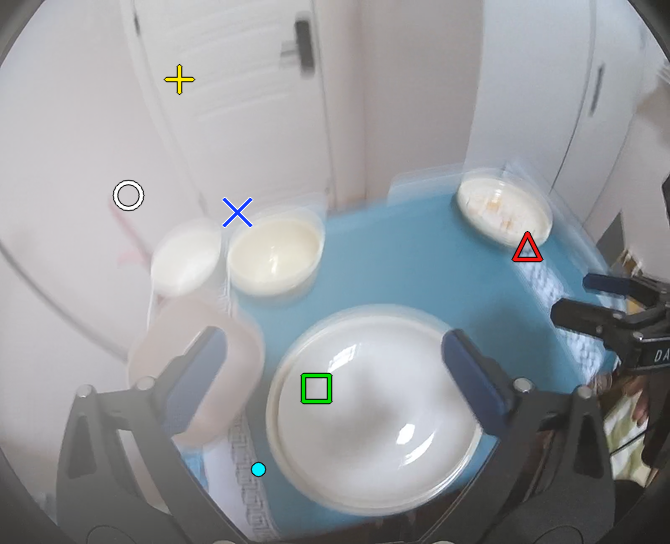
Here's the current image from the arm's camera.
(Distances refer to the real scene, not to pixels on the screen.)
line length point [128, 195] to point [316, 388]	33.0 in
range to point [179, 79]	24.7 in
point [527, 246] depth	10.8 in
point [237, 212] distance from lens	48.6 in
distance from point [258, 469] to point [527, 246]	16.0 in
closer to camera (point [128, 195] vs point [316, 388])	Point [316, 388]
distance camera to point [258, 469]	6.7 in
